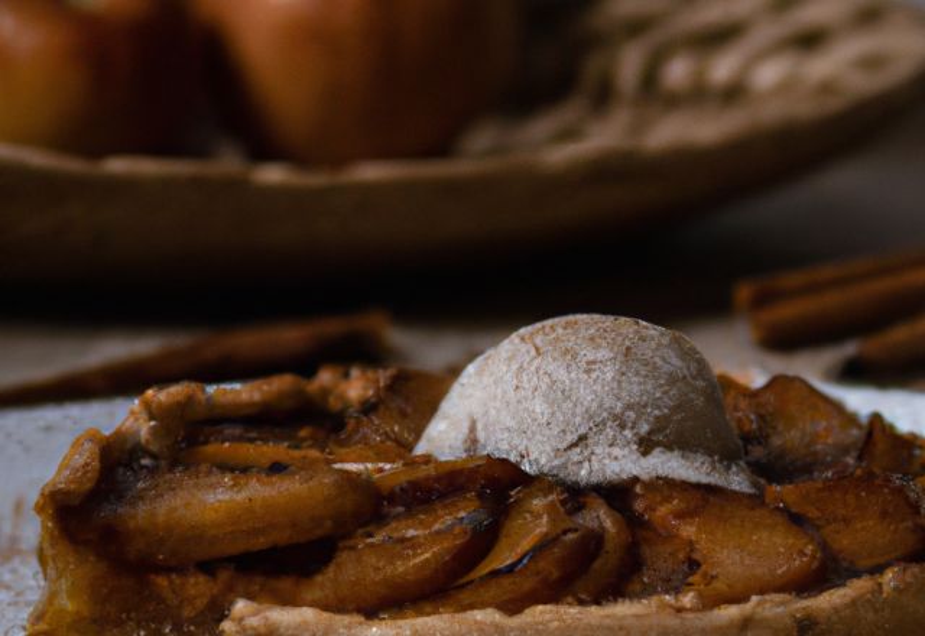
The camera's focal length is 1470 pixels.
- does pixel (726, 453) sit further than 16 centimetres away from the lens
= Yep.
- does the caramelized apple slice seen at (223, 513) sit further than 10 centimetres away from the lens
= Yep.
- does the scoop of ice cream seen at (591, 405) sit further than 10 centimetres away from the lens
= Yep.
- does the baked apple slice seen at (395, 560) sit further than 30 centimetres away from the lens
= Nope.
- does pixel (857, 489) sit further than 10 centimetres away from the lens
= Yep.
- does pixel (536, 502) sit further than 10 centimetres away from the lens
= Yep.
